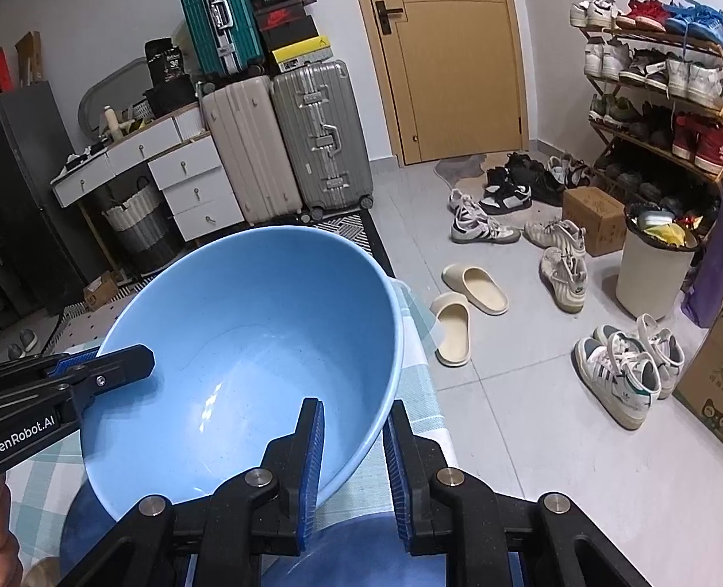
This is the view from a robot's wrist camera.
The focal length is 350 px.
Checking: how far is point (x=392, y=337) from my camera right now, in mm? Answer in a sentence.
Answer:
The estimated depth of point (x=392, y=337) from the camera is 146 mm.
Need depth of point (x=328, y=323) from the camera. (in mm) Answer in a sentence.
Answer:
In camera coordinates, point (x=328, y=323) has a depth of 199 mm.
How far do you reckon point (x=392, y=337) is from point (x=263, y=49), in mm? Answer in a sentence.
Answer:
Taking depth into account, point (x=392, y=337) and point (x=263, y=49) are 1923 mm apart.
How far off is point (x=531, y=431) from whoever took this picture, in mm? Answer in a sentence.
Answer:
The image puts point (x=531, y=431) at a depth of 770 mm.
Camera-to-point (x=460, y=138) range, in mm? Answer in a sentence.
Answer:
The z-distance from the camera to point (x=460, y=138) is 2257 mm.
Is point (x=263, y=49) set back farther from the camera than point (x=236, y=282)?
Answer:
Yep
